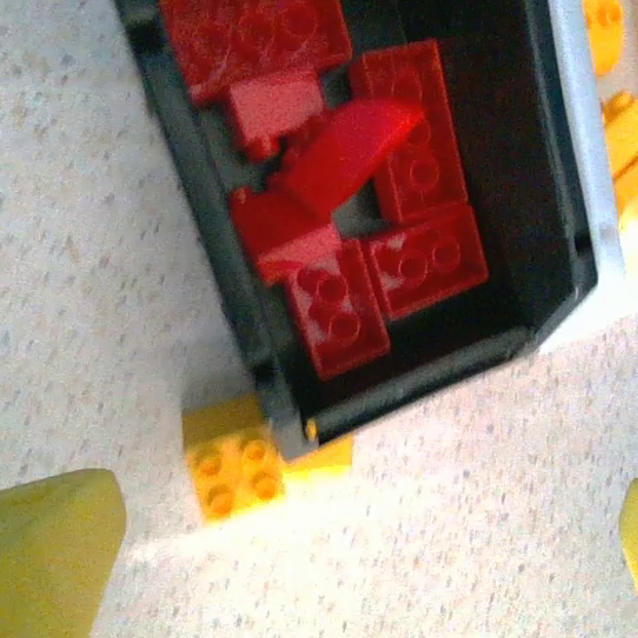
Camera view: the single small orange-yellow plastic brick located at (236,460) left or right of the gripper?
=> left
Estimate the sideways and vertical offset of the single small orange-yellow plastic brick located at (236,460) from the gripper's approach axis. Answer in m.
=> left by 0.049, down by 0.066
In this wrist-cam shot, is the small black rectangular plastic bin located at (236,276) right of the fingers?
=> No.
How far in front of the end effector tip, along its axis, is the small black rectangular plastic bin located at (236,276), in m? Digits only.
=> 0.067
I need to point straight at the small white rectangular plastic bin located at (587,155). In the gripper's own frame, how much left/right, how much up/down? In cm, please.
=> right by 7.0, up by 3.7
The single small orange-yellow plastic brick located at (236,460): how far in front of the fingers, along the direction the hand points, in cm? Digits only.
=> 8.0
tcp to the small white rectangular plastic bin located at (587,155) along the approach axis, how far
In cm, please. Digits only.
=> 11.2
